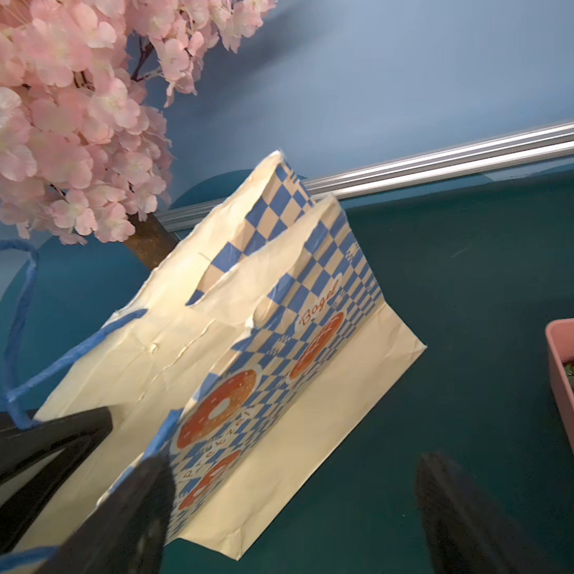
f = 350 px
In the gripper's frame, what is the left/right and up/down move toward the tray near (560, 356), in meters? Right 0.248 meters, down 0.112 meters.
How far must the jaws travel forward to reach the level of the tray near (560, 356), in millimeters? 205 millimeters.
